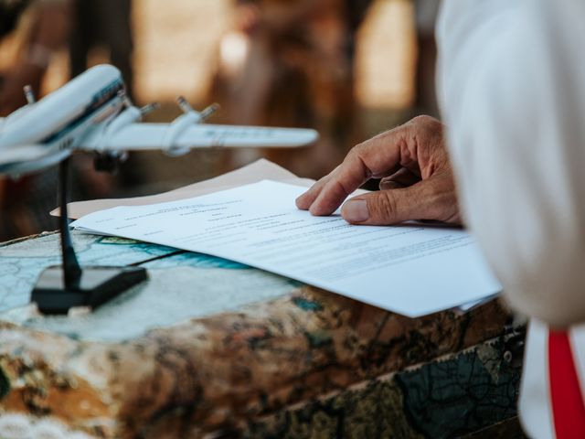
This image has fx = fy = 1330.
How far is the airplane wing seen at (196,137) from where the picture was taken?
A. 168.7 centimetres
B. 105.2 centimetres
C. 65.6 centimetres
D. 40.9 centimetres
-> B.
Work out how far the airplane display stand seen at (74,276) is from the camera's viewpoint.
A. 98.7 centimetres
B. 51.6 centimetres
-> A.
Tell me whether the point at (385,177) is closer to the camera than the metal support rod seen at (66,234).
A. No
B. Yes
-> A.
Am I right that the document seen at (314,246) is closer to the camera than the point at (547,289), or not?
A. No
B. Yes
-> A.
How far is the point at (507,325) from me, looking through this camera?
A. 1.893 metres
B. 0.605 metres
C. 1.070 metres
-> C.
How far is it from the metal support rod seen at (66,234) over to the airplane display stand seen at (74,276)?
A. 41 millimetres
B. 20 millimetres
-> A.
